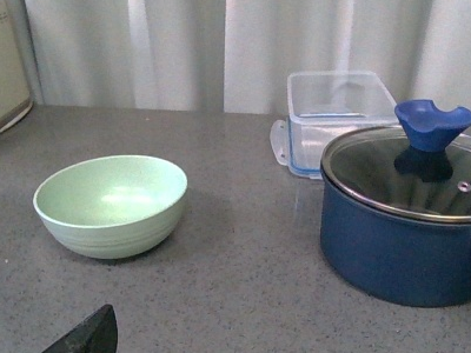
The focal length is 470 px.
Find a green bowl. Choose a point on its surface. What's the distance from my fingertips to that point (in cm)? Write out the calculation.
Where the fingertips would meet: pixel (300, 318), depth ≈ 10.0 cm
Green bowl: pixel (112, 207), depth ≈ 48.3 cm
Ahead = object depth - fingertip depth = 48.3 - 10.0 = 38.3 cm
Right of the fingertips ≈ -16.3 cm
Down from the fingertips ≈ -2.8 cm
Total distance = √(ahead² + right² + down²) = √(38.3² + (-16.3)² + (-2.8)²) = 41.7 cm
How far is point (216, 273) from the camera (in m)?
0.41
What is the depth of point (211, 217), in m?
0.49
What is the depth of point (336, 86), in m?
0.74
